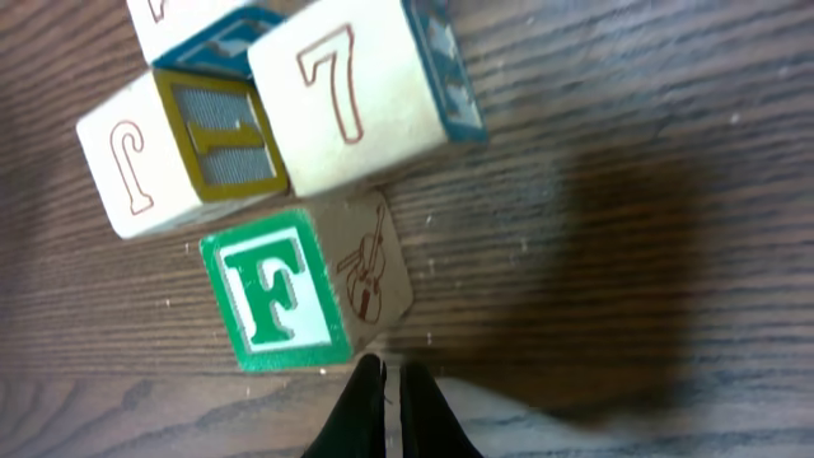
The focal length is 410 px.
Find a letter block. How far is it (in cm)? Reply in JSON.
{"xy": [307, 267], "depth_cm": 7.6}
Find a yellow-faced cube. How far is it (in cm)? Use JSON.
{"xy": [176, 139], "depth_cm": 8.4}
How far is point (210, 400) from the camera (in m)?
0.142
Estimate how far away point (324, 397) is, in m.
0.121
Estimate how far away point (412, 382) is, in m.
0.079
